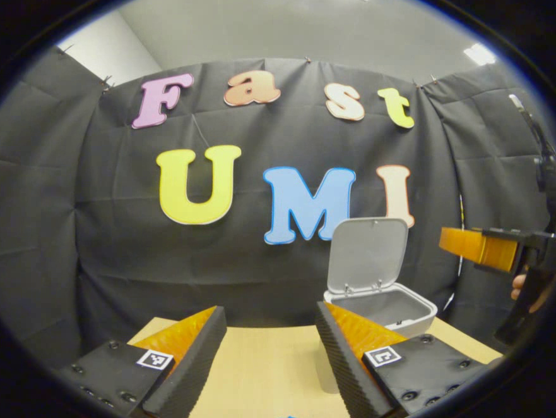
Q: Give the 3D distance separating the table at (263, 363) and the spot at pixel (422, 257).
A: 81.8cm
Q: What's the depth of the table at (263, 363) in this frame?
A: 43.8cm
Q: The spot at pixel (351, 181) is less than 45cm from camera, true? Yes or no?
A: no
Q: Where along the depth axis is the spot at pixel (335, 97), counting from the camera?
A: 73.3cm
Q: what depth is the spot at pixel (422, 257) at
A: 73.5cm
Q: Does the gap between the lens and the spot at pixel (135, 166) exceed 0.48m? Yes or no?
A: yes
